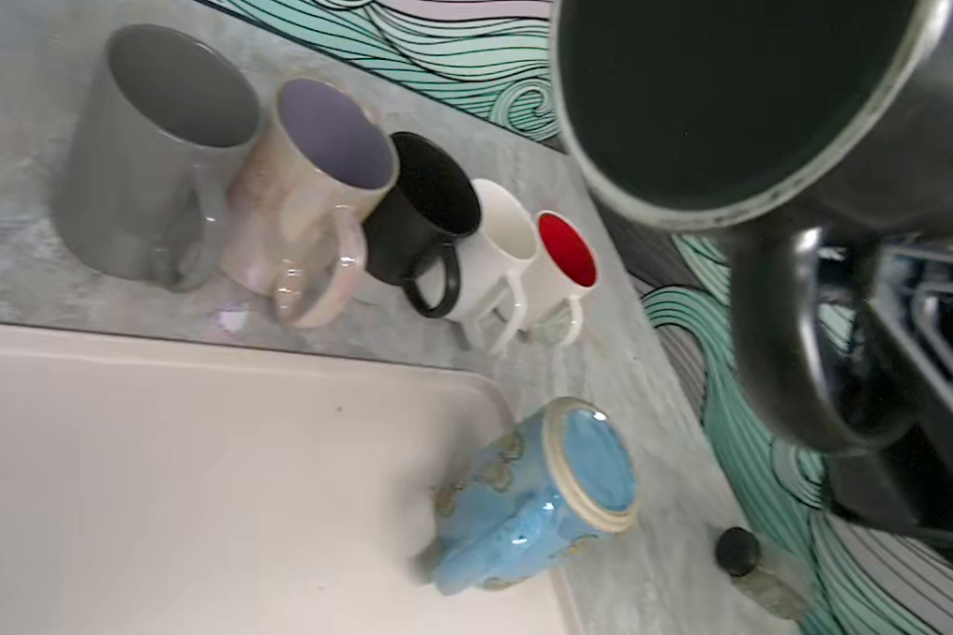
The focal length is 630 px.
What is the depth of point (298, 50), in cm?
62.1
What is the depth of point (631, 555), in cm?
54.8
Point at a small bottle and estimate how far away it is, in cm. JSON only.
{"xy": [739, 553], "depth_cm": 61.5}
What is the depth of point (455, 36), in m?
0.74
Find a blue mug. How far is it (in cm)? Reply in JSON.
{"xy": [533, 501], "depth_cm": 36.4}
